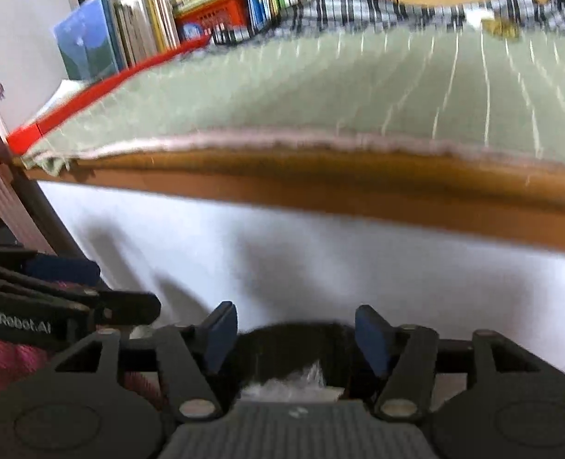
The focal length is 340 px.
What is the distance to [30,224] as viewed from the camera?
700mm

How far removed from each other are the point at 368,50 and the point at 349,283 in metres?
0.28

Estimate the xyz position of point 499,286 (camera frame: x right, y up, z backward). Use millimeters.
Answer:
(185, -50, -252)

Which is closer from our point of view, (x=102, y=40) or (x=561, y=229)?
(x=561, y=229)

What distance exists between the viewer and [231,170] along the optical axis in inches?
10.80

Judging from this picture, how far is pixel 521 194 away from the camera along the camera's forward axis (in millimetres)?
156

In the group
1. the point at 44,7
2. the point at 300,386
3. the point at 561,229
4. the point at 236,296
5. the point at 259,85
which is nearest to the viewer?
the point at 561,229

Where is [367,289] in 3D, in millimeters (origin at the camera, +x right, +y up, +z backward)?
(87, -61, -342)

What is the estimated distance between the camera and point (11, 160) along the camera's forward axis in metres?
0.64

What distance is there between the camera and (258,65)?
42.8cm

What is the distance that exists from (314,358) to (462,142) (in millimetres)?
349

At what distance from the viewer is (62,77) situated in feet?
2.38

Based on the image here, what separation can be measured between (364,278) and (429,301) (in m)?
0.07

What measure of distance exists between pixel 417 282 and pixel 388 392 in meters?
0.26

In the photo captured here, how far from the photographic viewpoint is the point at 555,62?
0.24 metres

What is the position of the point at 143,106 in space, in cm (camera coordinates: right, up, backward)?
(-19.4, 17.0, -43.1)

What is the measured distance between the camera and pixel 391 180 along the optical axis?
198 mm

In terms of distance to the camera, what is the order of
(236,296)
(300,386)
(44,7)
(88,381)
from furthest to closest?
(44,7)
(236,296)
(300,386)
(88,381)

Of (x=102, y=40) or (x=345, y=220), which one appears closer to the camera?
(x=345, y=220)

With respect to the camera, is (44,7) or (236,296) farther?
(44,7)

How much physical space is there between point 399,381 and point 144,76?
0.69 metres

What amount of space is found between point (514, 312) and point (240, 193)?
274 mm

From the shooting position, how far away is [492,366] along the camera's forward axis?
0.212 ft
